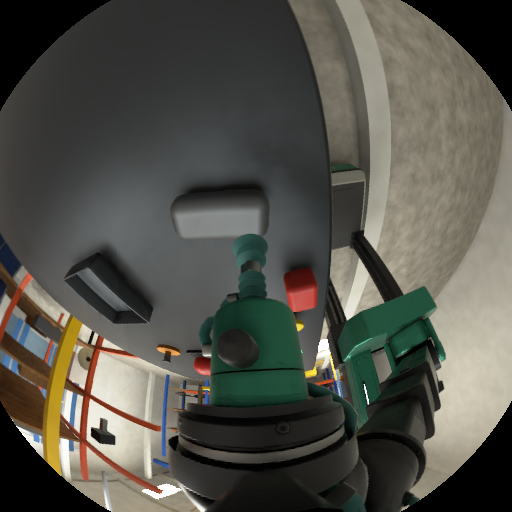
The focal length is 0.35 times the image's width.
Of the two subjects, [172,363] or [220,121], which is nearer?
[220,121]

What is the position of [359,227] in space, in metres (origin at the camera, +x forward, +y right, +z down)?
(1.007, 0.672, -0.185)

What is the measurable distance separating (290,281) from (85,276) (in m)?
0.524

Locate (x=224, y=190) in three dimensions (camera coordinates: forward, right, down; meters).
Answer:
(0.216, -0.041, -0.085)

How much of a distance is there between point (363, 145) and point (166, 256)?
118.2 cm

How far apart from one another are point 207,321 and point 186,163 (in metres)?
0.197

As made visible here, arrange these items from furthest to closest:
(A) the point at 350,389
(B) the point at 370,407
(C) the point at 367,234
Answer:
(C) the point at 367,234 > (A) the point at 350,389 > (B) the point at 370,407

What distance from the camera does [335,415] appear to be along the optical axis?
33mm

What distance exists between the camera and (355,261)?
1458 mm

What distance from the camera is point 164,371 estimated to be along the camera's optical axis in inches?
216.71

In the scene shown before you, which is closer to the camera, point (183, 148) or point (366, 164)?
point (183, 148)

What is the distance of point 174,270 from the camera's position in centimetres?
32.2

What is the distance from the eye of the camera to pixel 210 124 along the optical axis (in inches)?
6.43

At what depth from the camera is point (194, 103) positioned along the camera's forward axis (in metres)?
0.142

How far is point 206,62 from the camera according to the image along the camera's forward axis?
10.6 cm

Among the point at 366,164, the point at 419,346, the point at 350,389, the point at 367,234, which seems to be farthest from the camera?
the point at 367,234

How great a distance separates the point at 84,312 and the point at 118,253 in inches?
21.44

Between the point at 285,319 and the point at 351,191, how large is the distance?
100.3cm

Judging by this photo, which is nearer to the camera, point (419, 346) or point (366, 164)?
point (419, 346)

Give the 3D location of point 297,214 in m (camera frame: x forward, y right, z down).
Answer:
(0.257, 0.062, -0.062)

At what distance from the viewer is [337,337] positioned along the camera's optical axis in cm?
59.9

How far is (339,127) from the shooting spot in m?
0.791

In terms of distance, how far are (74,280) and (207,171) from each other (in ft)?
1.551
